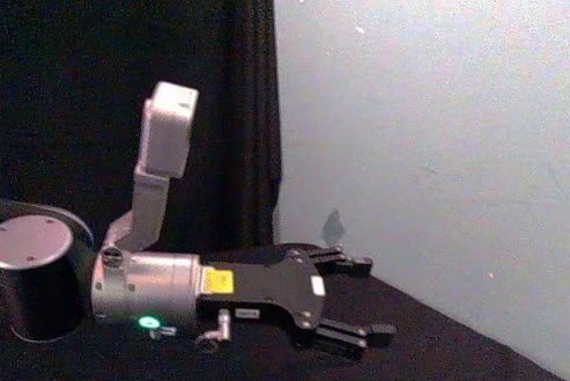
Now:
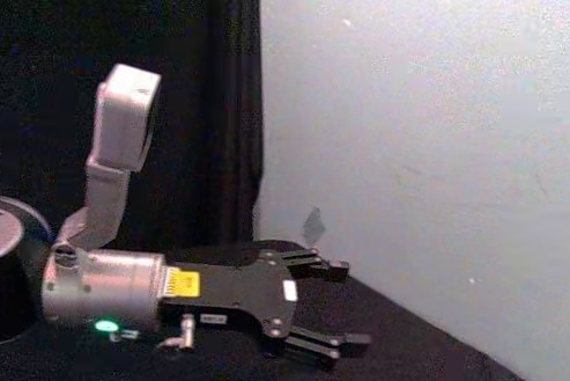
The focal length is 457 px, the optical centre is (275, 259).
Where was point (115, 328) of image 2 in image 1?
[156, 324]
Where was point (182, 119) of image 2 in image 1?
[202, 129]
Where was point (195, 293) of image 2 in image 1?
[230, 290]
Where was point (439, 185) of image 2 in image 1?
[456, 184]
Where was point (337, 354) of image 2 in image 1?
[364, 344]
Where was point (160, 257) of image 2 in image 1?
[196, 257]
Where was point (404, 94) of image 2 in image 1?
[418, 97]
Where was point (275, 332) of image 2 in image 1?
[306, 324]
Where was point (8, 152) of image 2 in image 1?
[39, 166]
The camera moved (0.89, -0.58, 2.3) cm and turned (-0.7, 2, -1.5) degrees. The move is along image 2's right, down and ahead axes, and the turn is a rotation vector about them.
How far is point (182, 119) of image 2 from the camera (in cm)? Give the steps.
In image 1: (202, 129)
Lens distortion: small
With the camera's turn undone = (202, 129) rotated by (0.7, -2, 1.5) degrees = (189, 120)
Parallax in x = 189 - 182 = 7 px, too small to triangulate
Estimated depth ≈ 90.2 cm
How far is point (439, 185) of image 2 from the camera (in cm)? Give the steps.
In image 1: (456, 184)
Lens distortion: small
With the camera's turn undone = (456, 184) rotated by (0.7, -2, 1.5) degrees = (440, 184)
Parallax in x = 440 - 439 = 1 px, too small to triangulate
Estimated depth ≈ 55.5 cm
